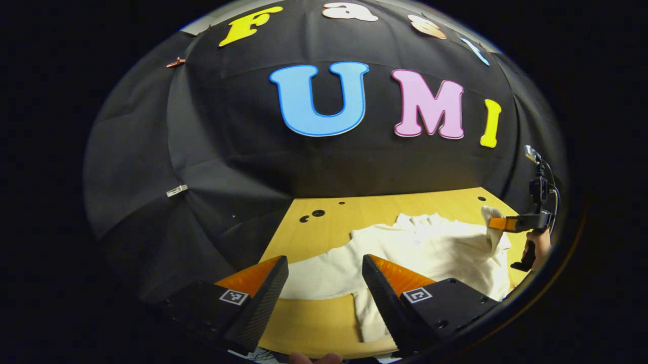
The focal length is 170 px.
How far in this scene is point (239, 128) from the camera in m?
0.523

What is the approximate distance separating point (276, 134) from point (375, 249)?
0.539 meters

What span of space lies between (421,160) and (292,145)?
1.723 ft

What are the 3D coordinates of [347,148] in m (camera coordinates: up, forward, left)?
(0.152, 0.574, -0.088)

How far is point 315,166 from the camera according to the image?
635 mm

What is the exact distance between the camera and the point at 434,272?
0.268 metres

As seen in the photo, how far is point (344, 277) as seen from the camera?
13.18 inches

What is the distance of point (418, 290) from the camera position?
0.062m

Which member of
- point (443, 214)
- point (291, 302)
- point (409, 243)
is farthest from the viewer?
point (443, 214)

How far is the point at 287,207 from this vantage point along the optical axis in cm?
78.2

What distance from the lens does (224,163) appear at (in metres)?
0.600

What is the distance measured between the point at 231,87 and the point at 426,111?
733mm

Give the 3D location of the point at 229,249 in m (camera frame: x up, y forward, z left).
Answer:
(-0.329, 0.590, 0.425)

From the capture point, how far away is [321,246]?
18.31 inches

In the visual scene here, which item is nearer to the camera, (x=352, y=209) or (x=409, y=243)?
(x=409, y=243)

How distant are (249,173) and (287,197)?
9.16 inches

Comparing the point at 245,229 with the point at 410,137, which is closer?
the point at 410,137

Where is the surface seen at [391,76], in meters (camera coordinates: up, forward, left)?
(0.430, 0.404, -0.235)

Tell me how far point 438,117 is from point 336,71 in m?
0.427

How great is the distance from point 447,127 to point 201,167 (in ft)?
3.406

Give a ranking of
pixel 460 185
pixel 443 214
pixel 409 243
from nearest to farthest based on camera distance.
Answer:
pixel 409 243, pixel 443 214, pixel 460 185

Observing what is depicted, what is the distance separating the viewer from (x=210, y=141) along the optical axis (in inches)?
21.27

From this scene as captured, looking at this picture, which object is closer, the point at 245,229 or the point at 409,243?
the point at 409,243
